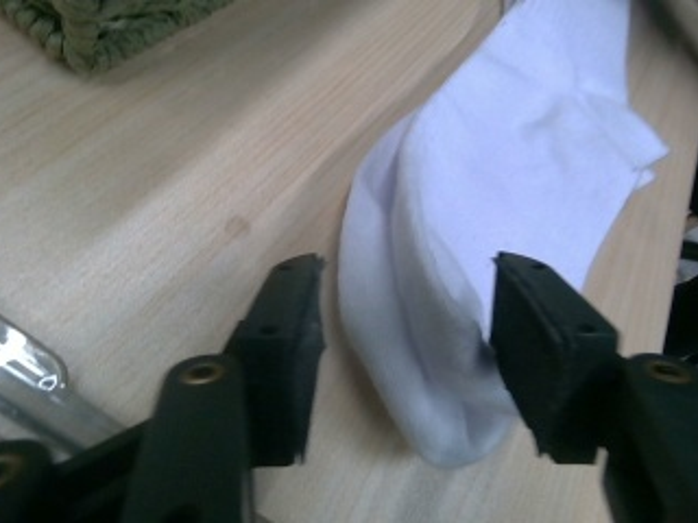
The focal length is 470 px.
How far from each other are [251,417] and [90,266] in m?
0.05

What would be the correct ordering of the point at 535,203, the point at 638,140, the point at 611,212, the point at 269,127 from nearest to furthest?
1. the point at 269,127
2. the point at 535,203
3. the point at 611,212
4. the point at 638,140

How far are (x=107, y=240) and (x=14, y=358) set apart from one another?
0.03 m

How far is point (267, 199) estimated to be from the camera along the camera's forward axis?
124 mm

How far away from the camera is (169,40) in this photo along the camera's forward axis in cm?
12.6

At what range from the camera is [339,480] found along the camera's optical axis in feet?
0.36

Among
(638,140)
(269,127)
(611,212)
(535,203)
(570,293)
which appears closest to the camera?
(570,293)

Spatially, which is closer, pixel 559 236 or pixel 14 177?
pixel 14 177

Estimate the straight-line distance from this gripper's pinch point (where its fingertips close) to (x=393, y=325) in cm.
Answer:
1.5

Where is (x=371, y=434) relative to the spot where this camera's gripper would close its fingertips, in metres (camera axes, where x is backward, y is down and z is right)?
(-0.004, 0.036, -0.008)

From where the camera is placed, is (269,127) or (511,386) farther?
(269,127)

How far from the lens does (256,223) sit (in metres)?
0.12

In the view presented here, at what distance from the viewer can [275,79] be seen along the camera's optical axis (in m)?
0.14

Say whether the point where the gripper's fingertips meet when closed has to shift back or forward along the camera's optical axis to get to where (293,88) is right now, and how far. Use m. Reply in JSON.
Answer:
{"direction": "forward", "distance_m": 0.028}

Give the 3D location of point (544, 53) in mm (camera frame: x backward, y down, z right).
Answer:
(-199, -90, 84)

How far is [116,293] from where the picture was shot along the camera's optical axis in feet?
0.33

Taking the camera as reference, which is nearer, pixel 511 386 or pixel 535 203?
pixel 511 386

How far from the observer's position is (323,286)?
11.2cm

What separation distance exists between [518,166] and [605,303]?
6.2 centimetres

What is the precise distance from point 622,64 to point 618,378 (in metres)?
0.23

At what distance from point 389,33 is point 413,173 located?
7.7 cm

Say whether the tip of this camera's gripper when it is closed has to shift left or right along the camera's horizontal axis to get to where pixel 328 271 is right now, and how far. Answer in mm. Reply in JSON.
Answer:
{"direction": "left", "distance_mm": 19}

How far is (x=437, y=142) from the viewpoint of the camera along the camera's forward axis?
0.15 meters

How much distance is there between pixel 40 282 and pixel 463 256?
0.333 ft

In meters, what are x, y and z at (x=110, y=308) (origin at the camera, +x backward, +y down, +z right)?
(-0.099, 0.010, -0.050)

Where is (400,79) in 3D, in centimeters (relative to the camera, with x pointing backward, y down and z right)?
(-16.3, -6.3, 1.8)

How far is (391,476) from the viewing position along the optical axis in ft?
0.38
